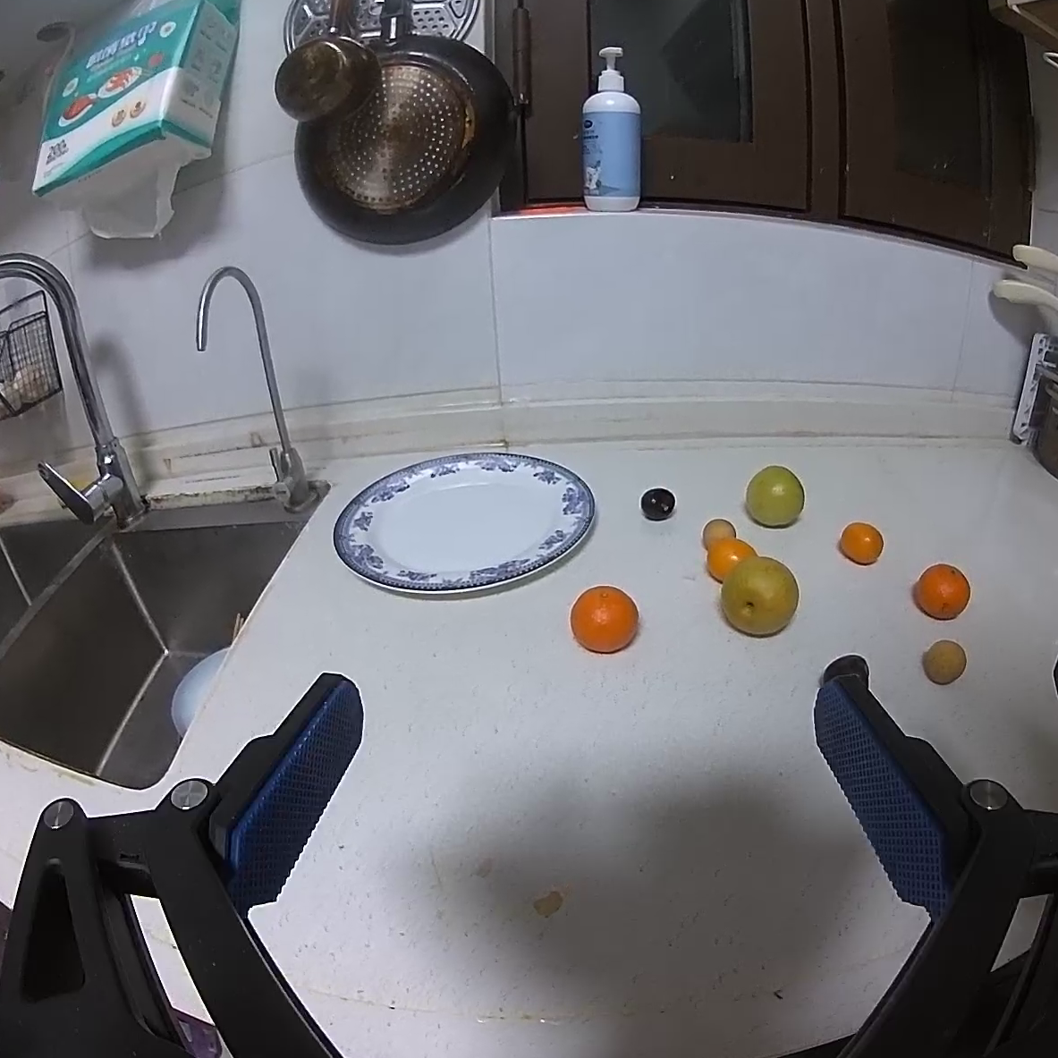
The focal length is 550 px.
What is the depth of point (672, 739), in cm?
27.3
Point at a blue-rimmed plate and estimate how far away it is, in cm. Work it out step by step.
Position in the image: (464, 533)
Edges: (335, 543), (594, 503)
Size in pixels = sqrt((594 - 335)^2 + (543 - 503)^2) = 262 px
Actual size: about 21.9 cm
Distance from the camera = focal length * actual size / size in pixels = 550 * 21.9 / 262 = 46.0 cm
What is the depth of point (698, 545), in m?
0.428
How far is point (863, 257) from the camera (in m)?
0.525
